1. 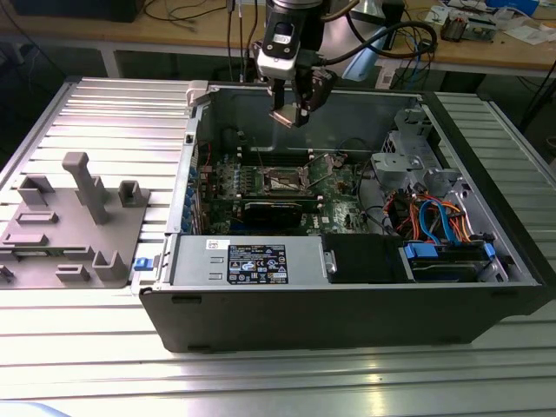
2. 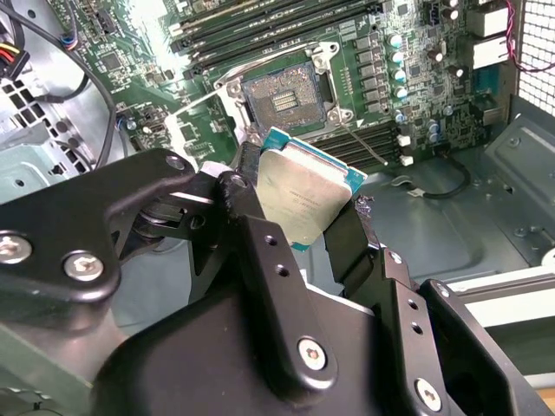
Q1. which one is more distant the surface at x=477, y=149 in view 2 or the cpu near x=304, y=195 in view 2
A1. The surface at x=477, y=149 in view 2.

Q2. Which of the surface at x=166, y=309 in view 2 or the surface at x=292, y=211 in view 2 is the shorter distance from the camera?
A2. The surface at x=292, y=211 in view 2.

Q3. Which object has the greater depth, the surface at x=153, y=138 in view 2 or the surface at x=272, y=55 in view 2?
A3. The surface at x=153, y=138 in view 2.

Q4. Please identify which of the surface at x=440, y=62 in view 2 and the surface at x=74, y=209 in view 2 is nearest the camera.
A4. The surface at x=74, y=209 in view 2.

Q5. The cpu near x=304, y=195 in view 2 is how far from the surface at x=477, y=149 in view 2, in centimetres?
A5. 23.4cm.

